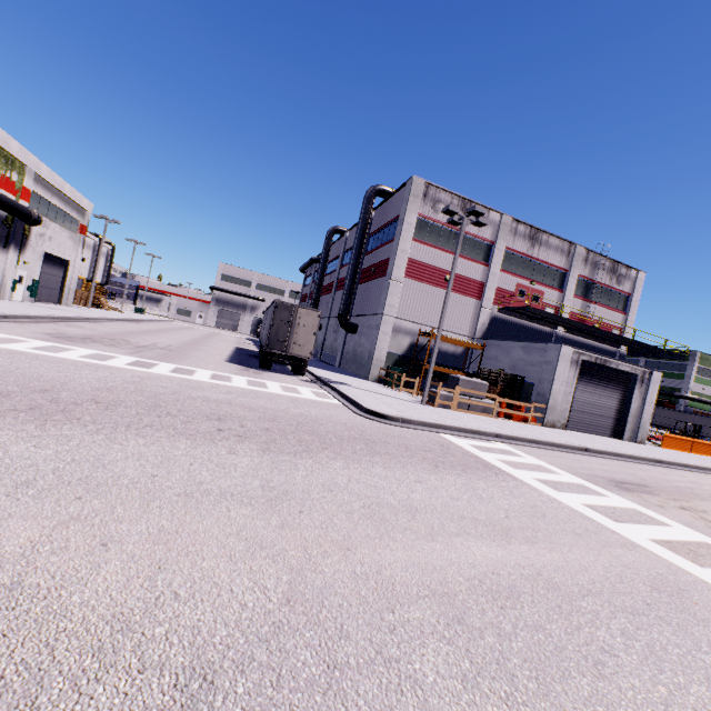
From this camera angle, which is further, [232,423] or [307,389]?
[307,389]

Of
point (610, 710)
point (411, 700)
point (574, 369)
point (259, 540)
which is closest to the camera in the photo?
point (411, 700)

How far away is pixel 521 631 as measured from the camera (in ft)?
11.2

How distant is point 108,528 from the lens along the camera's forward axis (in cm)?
356

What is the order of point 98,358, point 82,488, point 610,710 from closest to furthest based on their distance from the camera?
point 610,710
point 82,488
point 98,358

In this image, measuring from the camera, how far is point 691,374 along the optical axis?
63.2 meters

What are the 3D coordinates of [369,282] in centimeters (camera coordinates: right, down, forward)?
(118, -617, 3014)

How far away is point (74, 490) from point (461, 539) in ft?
16.2

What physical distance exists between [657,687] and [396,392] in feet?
60.1

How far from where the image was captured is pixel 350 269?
29.9 metres

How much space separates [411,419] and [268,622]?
33.9 ft

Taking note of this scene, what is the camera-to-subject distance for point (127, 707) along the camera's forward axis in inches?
80.4

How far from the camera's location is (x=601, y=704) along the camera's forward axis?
109 inches

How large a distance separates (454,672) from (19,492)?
4620 millimetres

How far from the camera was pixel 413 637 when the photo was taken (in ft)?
9.96

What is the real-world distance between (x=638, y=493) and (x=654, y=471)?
6.60 metres

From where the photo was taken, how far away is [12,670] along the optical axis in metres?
2.10

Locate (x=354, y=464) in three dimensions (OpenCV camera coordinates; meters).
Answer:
(-0.01, 2.22, 7.20)

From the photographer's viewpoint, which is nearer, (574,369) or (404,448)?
(404,448)

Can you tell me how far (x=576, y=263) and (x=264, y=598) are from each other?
3531 cm

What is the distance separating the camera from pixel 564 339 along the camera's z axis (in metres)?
31.2

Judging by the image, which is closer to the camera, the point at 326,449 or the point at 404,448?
the point at 326,449

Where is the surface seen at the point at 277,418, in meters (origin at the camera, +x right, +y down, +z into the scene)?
(-2.13, 1.70, 9.65)
